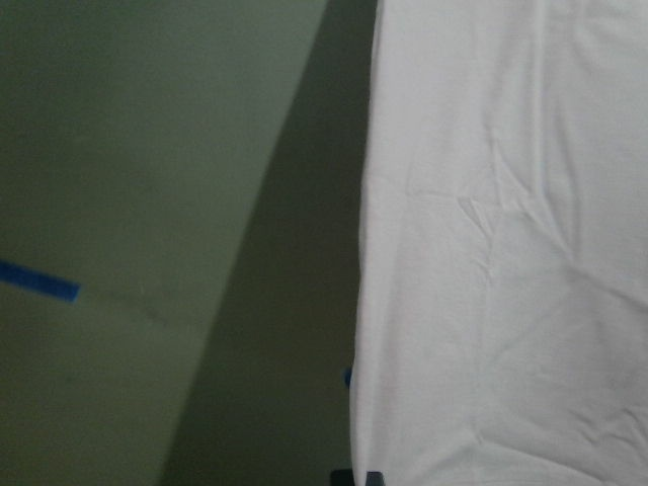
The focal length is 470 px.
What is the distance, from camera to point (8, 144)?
0.823 feet

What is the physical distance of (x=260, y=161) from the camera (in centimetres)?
26.2

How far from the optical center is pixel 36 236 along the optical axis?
252 mm

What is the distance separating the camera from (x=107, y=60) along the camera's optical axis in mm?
255

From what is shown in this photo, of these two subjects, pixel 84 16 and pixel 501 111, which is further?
pixel 501 111

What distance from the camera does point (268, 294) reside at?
26.4 cm

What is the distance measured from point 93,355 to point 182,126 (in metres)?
0.133

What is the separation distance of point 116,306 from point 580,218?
275 millimetres

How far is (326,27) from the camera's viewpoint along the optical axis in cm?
26.5

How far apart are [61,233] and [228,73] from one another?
12.5cm

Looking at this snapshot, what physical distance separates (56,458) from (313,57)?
0.853 feet

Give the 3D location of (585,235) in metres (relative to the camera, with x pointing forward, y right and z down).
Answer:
(0.285, 0.158, -0.006)

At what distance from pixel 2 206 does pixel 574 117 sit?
1.095ft

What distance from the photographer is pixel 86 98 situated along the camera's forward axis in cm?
25.4

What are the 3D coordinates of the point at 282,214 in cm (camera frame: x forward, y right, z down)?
(26.4, -2.3, -1.8)

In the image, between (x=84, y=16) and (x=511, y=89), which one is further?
(x=511, y=89)

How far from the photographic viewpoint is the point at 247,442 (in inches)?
10.37

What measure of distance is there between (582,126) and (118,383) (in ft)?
1.019

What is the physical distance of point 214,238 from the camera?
0.851ft

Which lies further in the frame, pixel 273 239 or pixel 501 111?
pixel 501 111

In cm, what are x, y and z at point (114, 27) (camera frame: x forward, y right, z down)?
(25.6, -11.4, -11.9)
